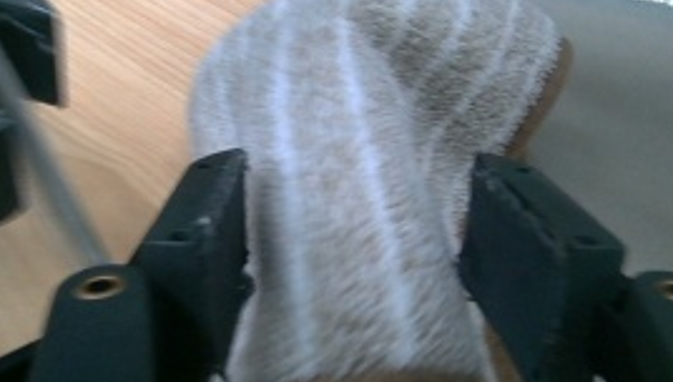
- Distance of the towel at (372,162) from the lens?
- 99 mm
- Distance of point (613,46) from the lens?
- 242 mm
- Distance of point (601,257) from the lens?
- 73 mm
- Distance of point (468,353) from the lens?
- 85 mm
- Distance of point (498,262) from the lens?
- 89 mm
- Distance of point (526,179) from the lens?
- 92 mm
